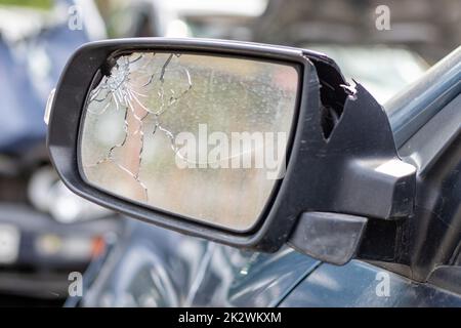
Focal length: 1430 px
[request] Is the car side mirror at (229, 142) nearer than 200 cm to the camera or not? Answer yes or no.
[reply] yes
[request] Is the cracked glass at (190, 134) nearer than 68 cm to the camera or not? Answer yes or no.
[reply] no
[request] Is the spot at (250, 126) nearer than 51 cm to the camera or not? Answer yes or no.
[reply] no
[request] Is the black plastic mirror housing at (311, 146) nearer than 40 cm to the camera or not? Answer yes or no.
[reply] no
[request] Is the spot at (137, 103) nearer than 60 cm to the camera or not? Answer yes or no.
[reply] no
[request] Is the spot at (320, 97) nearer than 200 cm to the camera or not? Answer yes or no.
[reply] yes
